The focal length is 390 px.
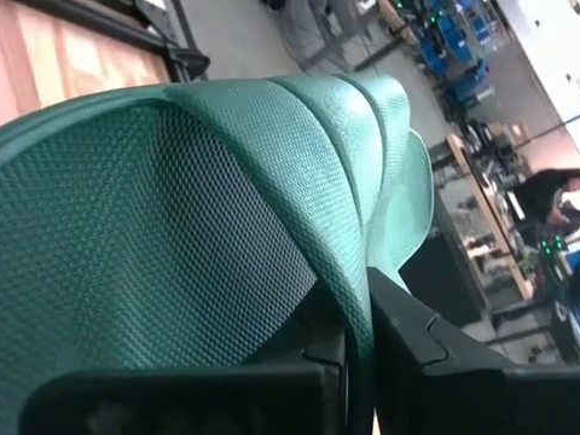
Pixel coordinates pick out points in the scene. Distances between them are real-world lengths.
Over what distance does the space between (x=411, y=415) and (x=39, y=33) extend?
543 mm

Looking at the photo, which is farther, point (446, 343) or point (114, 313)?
point (114, 313)

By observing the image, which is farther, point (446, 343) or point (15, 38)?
point (15, 38)

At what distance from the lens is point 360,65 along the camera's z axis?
360.8cm

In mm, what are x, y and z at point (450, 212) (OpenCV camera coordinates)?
(1211, -42, 2877)

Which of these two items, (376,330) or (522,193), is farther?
(522,193)

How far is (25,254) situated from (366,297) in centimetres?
8.0

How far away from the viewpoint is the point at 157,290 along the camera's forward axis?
0.370 feet

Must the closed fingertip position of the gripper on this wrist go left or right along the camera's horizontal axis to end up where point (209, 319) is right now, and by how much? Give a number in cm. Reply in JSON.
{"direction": "left", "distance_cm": 4.3}

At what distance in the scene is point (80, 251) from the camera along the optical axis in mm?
104

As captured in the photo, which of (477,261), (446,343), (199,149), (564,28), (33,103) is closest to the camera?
(446,343)

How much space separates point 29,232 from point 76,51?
0.474 meters

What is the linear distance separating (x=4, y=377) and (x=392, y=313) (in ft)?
0.291

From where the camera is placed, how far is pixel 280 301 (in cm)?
11.8

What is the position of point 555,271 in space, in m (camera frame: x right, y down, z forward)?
(1.966, 0.399, 2.738)

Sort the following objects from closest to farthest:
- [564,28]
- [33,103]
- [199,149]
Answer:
[199,149]
[33,103]
[564,28]

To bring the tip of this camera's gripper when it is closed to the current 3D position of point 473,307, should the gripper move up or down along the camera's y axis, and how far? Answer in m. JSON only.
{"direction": "down", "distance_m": 0.557}

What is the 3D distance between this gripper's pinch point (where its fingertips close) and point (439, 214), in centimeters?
301.2

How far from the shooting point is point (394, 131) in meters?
0.140

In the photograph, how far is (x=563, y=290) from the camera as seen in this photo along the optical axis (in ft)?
8.875

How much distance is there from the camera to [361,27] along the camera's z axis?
3.095m

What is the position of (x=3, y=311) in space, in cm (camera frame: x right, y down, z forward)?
(-6.6, 2.1, 9.6)

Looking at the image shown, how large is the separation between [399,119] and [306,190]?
3.04 inches

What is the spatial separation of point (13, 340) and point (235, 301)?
0.053m

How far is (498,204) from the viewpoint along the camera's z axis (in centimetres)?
278.8

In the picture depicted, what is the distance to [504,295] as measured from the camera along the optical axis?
2.714 m

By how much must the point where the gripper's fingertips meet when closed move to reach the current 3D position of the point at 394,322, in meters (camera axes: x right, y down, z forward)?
(-0.001, 0.002, -0.036)
